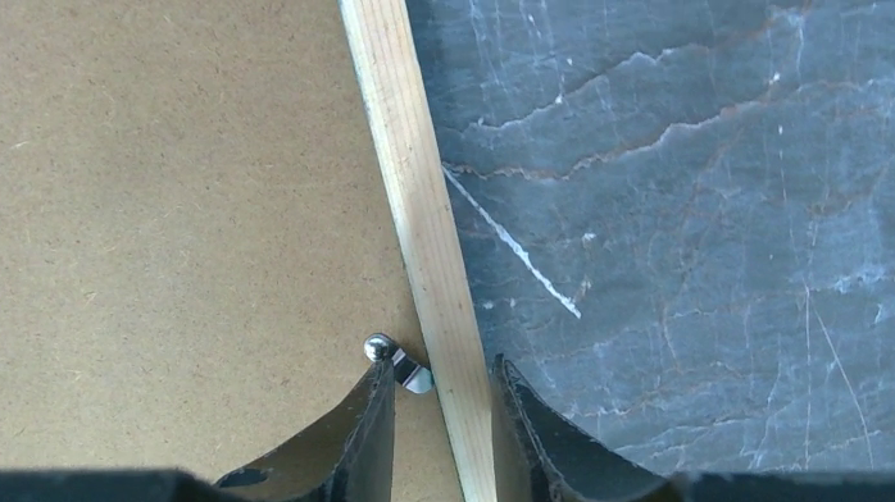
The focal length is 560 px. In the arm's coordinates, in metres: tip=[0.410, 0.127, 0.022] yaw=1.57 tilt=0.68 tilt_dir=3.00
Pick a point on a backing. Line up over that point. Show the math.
Backing: pixel (127, 218)
Spot straight below the gripper: (441, 363)
Offset right in the picture ≈ -0.080 m
Offset up in the picture ≈ 0.041 m
Picture right, in the arm's axes = (cos(yaw), sin(yaw)) = (cos(1.57), sin(1.57)) = (0.001, 1.000)
Picture up, in the arm's axes = (-sin(yaw), cos(yaw)) = (-1.000, 0.001)
Move = offset right · picture right + offset up · picture up = -0.080 · (0.001, 1.000) + 0.041 · (-1.000, 0.001) = (-0.041, -0.080) m
Target = tip + move = (0.410, 0.127) + (-0.041, -0.080) = (0.369, 0.047) m
Distance to move = √((-0.041)² + (-0.080)²) = 0.090 m
Lined up already (within 0.02 m)? 0.090 ≥ 0.02, so no
